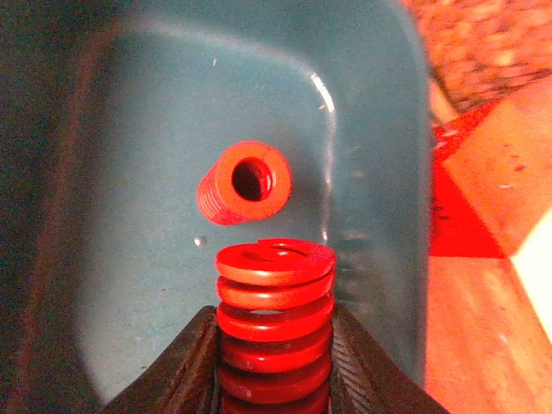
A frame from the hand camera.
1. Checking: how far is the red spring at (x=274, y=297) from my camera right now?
0.074 m
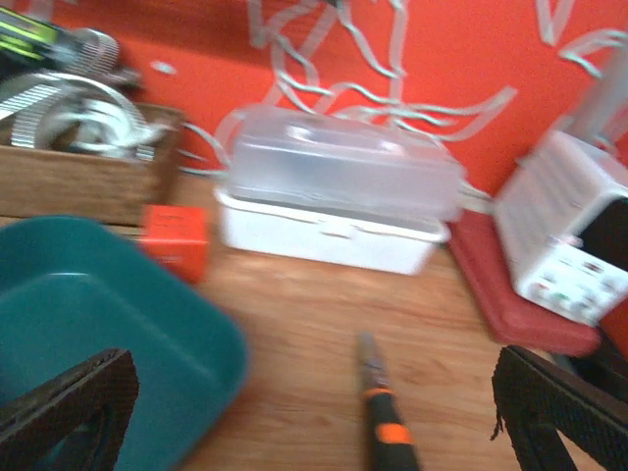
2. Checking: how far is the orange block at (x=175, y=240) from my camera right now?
0.356 m
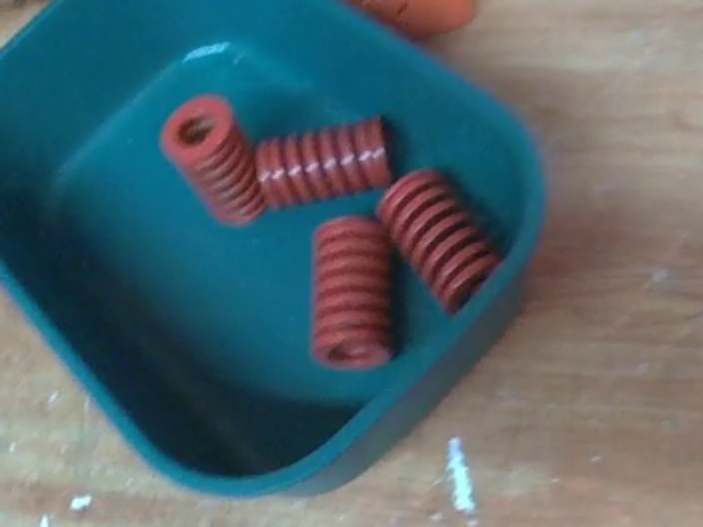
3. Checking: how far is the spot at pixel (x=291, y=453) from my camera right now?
0.292 m
